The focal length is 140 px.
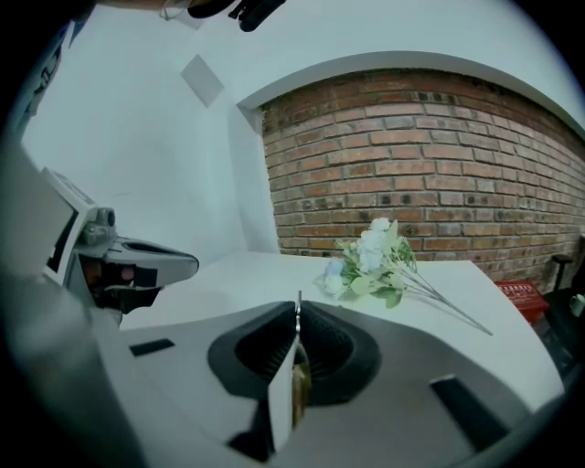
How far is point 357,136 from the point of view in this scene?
44.0 centimetres

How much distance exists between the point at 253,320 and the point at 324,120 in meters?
0.671

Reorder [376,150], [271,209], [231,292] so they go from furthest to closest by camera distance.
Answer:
[271,209]
[376,150]
[231,292]

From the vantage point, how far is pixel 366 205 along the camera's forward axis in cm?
49.8

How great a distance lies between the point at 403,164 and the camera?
399 mm

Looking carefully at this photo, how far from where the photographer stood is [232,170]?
0.488 meters

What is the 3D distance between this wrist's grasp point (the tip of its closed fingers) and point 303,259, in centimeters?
30.9

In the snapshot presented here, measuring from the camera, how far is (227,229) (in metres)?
0.571

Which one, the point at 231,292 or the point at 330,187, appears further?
the point at 330,187

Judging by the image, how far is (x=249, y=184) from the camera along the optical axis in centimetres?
57.1

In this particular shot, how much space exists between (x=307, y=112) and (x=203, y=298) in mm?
758

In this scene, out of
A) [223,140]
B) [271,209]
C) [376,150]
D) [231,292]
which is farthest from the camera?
[271,209]

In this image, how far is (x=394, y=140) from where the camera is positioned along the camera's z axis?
38.6 centimetres

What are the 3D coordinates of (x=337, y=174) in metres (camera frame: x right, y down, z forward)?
(0.168, -0.239, 0.514)

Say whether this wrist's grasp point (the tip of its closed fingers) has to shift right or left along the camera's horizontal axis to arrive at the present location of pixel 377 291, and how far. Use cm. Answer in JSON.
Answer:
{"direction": "right", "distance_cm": 15.5}

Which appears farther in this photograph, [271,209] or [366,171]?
[271,209]

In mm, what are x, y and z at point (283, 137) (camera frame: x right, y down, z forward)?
(-55, -446, 563)

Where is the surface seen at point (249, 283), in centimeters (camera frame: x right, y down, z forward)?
(-11.1, 12.1, 31.5)

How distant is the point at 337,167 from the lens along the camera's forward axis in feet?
1.662

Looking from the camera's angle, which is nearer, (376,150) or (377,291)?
(377,291)

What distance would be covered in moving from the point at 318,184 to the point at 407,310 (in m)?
0.518

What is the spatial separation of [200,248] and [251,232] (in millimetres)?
231

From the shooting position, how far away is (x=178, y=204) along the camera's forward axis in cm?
43.1

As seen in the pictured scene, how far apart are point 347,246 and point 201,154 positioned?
68.4 centimetres

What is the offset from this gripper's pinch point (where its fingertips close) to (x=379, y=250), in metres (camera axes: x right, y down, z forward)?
(0.145, -0.025, 0.099)

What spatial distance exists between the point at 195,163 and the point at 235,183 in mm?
217

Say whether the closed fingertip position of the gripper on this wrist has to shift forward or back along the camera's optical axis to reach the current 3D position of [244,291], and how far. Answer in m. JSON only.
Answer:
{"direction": "forward", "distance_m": 0.182}
